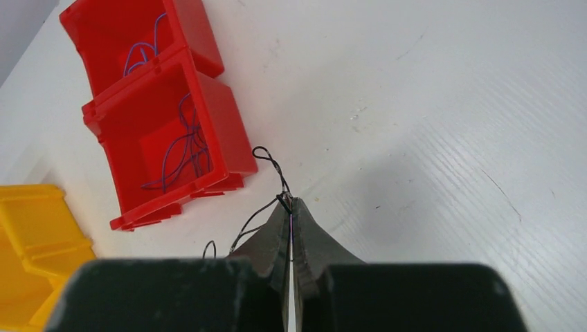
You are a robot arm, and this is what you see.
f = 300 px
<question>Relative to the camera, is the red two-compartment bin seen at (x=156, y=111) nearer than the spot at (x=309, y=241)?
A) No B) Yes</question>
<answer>A) No</answer>
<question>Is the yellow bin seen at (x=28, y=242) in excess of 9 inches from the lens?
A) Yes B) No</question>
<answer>A) Yes</answer>
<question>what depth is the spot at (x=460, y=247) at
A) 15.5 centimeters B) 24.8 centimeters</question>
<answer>B) 24.8 centimeters</answer>
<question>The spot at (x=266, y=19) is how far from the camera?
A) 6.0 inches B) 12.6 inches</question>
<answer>B) 12.6 inches</answer>
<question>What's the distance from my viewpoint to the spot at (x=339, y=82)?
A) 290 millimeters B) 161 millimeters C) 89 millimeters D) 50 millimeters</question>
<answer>A) 290 millimeters</answer>
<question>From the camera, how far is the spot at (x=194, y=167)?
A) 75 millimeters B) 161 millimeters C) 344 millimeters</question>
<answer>C) 344 millimeters</answer>
